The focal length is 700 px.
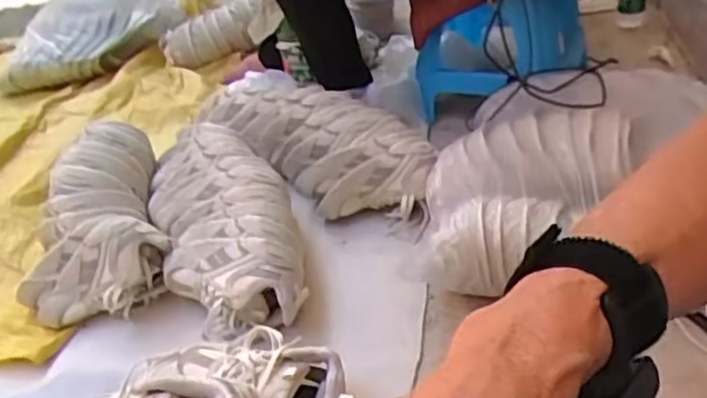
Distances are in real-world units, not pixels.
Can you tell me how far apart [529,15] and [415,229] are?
0.64m

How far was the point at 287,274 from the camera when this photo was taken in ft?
3.17

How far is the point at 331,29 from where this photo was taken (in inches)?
56.92

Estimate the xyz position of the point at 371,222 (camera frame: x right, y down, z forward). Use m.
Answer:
(0.031, 0.040, 1.209)

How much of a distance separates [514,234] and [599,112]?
0.932ft

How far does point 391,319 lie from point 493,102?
1.516 feet

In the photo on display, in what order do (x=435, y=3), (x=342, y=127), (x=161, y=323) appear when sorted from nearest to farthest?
(x=161, y=323) < (x=342, y=127) < (x=435, y=3)

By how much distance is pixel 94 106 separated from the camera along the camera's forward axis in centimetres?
180.9

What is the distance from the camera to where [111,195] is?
3.886 ft

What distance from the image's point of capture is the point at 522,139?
3.570ft

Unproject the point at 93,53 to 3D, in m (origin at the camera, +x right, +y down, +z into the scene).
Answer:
(-0.733, -0.410, 1.986)

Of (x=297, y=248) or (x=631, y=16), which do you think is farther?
(x=631, y=16)

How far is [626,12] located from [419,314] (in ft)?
3.68

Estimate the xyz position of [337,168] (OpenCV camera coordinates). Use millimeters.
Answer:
(-27, -53, 1216)

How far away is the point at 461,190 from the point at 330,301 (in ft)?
0.83

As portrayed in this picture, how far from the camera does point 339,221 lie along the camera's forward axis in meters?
1.21

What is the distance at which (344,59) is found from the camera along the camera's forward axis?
1.49 meters

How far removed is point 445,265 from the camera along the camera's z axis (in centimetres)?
95.5

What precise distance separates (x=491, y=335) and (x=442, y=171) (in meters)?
0.86

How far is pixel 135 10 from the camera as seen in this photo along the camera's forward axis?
204.3cm

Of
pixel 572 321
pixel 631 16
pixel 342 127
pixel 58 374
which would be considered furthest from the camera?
pixel 631 16

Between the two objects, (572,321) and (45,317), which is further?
(45,317)

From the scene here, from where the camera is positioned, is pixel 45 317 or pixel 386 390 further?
pixel 45 317
